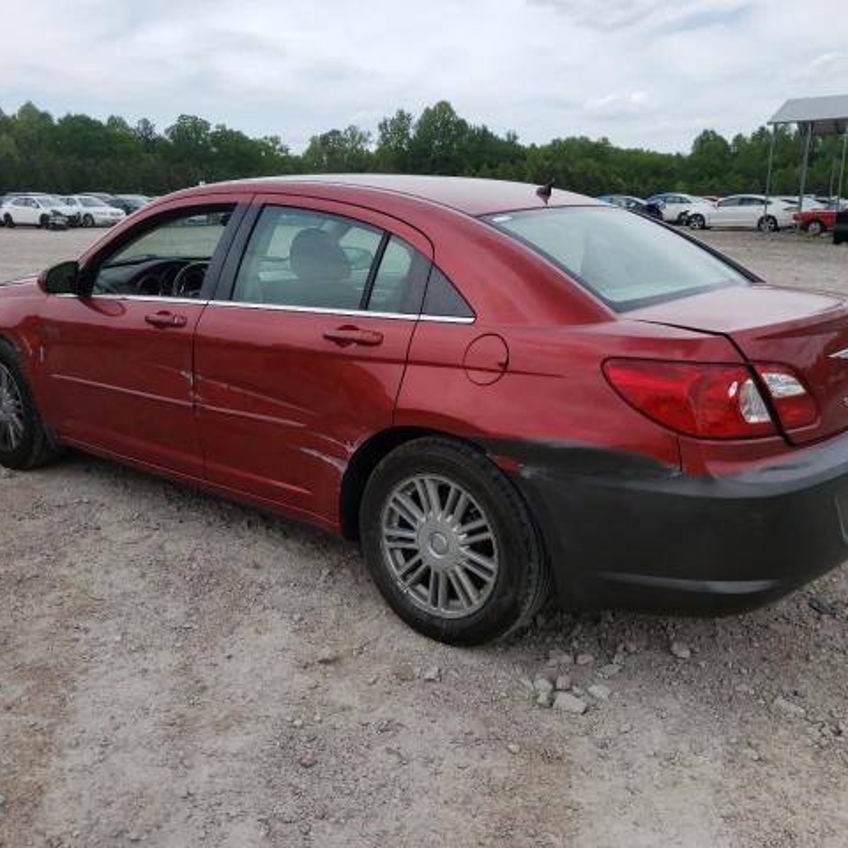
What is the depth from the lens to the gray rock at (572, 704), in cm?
296.7
